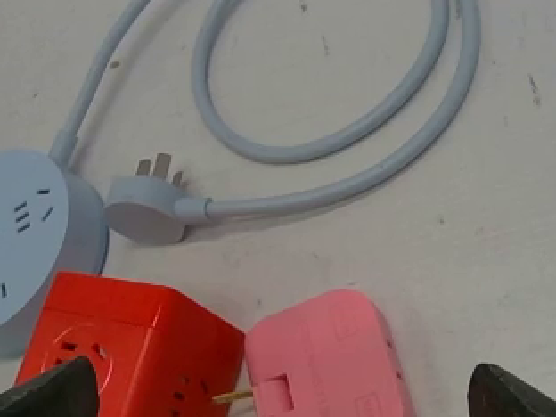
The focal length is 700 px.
Which is more close to camera, the spot at (x=273, y=253) or the spot at (x=93, y=159)?
a) the spot at (x=273, y=253) b) the spot at (x=93, y=159)
a) the spot at (x=273, y=253)
Which is more close to camera, the spot at (x=228, y=50) or the spot at (x=29, y=300)?
a) the spot at (x=29, y=300) b) the spot at (x=228, y=50)
a) the spot at (x=29, y=300)
Along the viewing direction, how far away is the spot at (x=246, y=138)?
a) 33.8 cm b) 69.9 cm c) 16.3 cm d) 7.9 cm
a) 33.8 cm
Depth reading at the spot at (x=20, y=294)?
a) 18.1 cm b) 10.4 cm c) 31.5 cm
c) 31.5 cm
i need the depth for the spot at (x=296, y=111)
a) 33.2 cm b) 9.1 cm c) 14.0 cm d) 21.6 cm
a) 33.2 cm
Taking depth into account, what's the distance between the spot at (x=93, y=159) and the spot at (x=228, y=50)?
a) 16.5 cm b) 9.0 cm c) 30.3 cm
b) 9.0 cm
